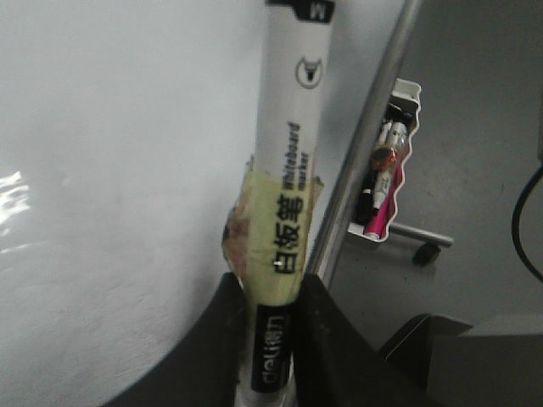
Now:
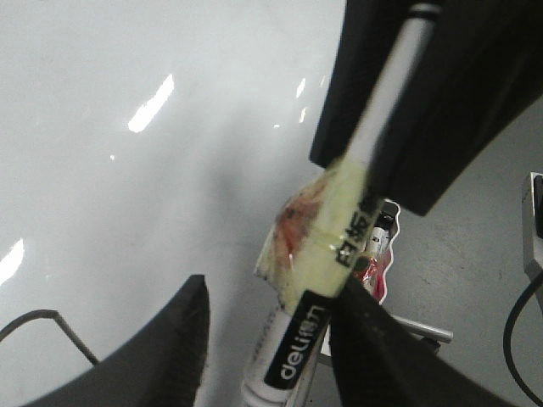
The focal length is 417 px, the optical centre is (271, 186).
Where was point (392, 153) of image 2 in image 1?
moved
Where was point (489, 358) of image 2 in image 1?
[486, 262]
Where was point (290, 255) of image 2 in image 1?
moved
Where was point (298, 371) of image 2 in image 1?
moved
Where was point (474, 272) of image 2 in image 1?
[477, 185]
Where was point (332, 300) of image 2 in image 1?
on the gripper
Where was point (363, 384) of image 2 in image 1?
on the gripper
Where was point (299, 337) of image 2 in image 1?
moved
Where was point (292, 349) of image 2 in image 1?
moved
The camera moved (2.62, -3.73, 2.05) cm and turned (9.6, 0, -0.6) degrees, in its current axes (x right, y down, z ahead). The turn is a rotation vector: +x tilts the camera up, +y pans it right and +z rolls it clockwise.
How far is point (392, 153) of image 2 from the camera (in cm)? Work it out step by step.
In image 1: it moved, so can't triangulate
Estimated depth ≈ 10.2 cm
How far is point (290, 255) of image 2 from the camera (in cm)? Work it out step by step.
In image 1: it moved, so can't triangulate
Estimated depth ≈ 9.6 cm
